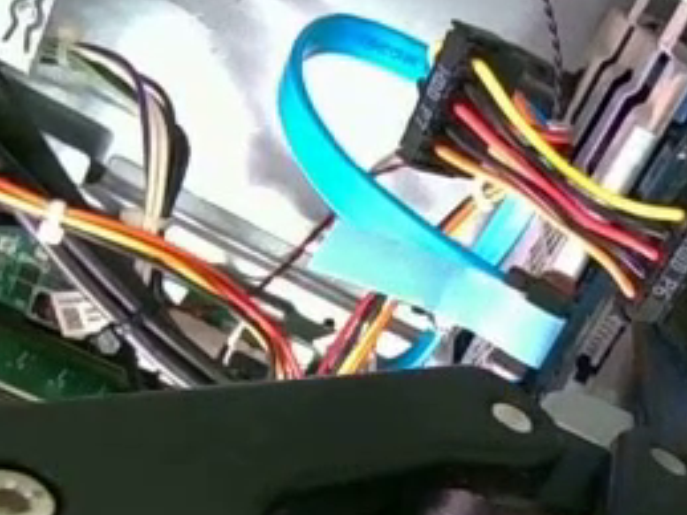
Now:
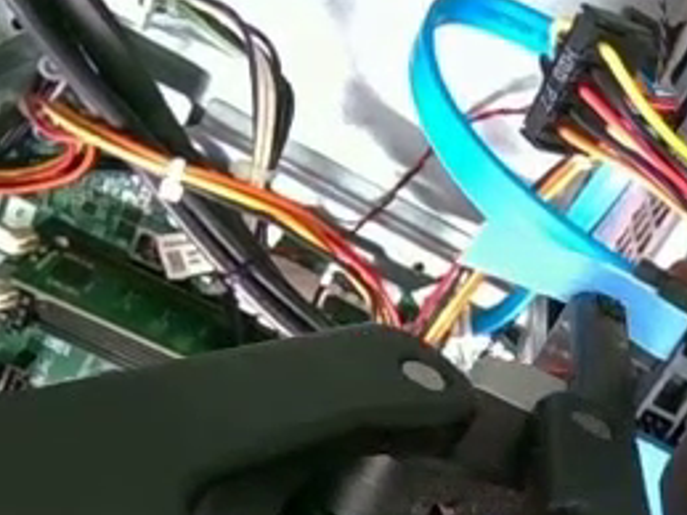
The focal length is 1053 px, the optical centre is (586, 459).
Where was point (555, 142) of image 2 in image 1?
[433, 161]
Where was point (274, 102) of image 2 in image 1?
[167, 150]
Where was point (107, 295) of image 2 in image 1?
[0, 356]
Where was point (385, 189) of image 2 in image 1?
[294, 245]
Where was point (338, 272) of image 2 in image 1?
[245, 328]
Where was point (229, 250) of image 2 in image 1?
[120, 300]
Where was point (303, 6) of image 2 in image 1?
[204, 62]
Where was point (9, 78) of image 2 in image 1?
out of view
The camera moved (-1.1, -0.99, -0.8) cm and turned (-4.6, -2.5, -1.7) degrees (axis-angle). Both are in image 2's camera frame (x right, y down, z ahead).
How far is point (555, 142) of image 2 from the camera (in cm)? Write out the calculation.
In image 1: (433, 161)
Lens distortion: small
With the camera's turn undone = (433, 161) rotated by (4.6, 2.5, 1.7) degrees = (487, 65)
Disparity in y = 65 − 142 = -77 px
Pixels from centre = 65 − 459 = -394 px
Depth = (focal length × move down − pixels from centre × move ahead) / disparity = (1053 × (-0.99) − (-394) × (-0.8)) / (-77) = (-1042.47 − 315.2) / (-77) = -1357.67 / (-77) = 17.6 cm
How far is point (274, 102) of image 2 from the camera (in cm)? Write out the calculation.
In image 1: (167, 150)
Lens distortion: small
With the camera's turn undone = (167, 150) rotated by (4.6, 2.5, 1.7) degrees = (219, 50)
Disparity in x = 219 − 274 = -55 px
Pixels from centre = 219 − 586 = -367 px
Depth = (focal length × move right − pixels from centre × move ahead) / disparity = (1053 × (-1.1) − (-367) × (-0.8)) / (-55) = (-1158.3 − 293.6) / (-55) = -1451.9 / (-55) = 26.4 cm
